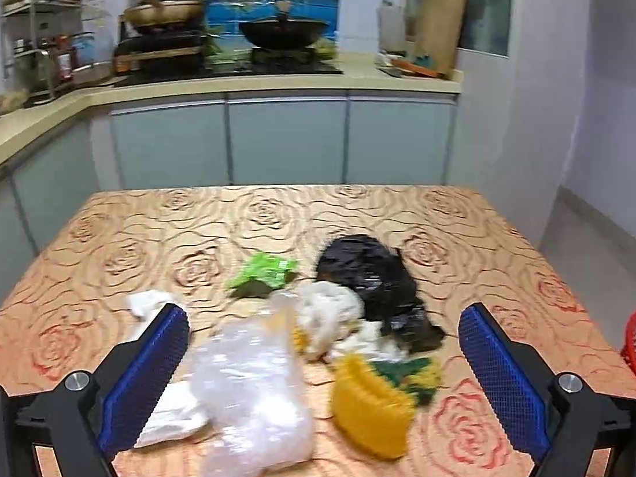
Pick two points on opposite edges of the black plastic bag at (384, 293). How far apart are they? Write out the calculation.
Actual size: about 4.9 cm
Edge pixels: (365, 317), (406, 268)
Size in the image = sqrt((406 - 365)^2 + (317 - 268)^2) = 64 px
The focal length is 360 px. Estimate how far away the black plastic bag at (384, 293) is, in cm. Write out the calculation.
Depth = focal length * actual size / size in the image = 360 * 4.9 / 64 = 27.6 cm
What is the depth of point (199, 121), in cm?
98.1
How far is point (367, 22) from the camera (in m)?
1.44
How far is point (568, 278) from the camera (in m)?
1.38
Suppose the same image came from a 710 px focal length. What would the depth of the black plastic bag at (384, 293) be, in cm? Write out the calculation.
Depth = focal length * actual size / size in the image = 710 * 4.9 / 64 = 54.4 cm
